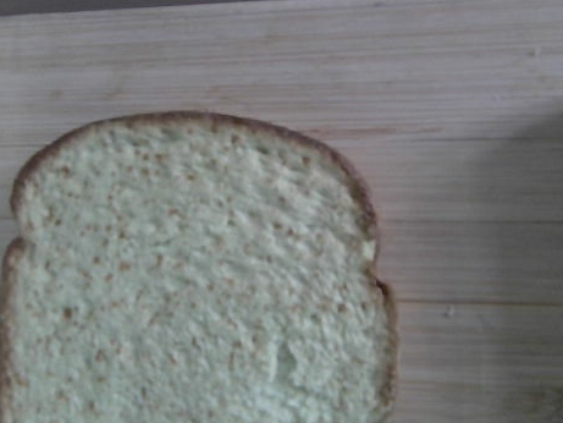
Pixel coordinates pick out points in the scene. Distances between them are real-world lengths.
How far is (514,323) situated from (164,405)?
0.098 metres

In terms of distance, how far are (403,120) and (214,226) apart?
60 mm

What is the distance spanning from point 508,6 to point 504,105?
0.088 ft

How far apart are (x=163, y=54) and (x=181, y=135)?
0.034 meters

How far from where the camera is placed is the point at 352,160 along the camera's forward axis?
16.1 centimetres

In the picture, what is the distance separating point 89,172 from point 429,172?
94mm

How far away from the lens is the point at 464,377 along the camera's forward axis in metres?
0.159

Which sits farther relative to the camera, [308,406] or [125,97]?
[125,97]

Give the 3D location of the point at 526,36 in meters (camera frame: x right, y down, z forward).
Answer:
(0.066, -0.047, 0.150)

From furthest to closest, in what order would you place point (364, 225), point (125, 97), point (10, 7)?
point (10, 7) > point (125, 97) > point (364, 225)

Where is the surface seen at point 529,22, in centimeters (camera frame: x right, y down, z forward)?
(6.7, -5.1, 14.9)

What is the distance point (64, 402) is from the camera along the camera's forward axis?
16.0cm

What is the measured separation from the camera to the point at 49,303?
0.520ft

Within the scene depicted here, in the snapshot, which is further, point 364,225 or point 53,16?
point 53,16

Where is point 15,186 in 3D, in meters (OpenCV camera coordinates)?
(-0.074, -0.007, 0.158)

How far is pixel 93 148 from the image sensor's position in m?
0.154

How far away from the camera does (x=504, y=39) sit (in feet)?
0.495

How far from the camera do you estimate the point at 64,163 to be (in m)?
0.156

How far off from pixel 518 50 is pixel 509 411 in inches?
3.88

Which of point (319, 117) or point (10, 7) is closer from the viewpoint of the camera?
point (319, 117)

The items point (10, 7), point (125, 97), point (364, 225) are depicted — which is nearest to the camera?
point (364, 225)

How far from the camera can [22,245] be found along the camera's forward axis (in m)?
0.159

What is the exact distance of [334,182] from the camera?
14.4 cm
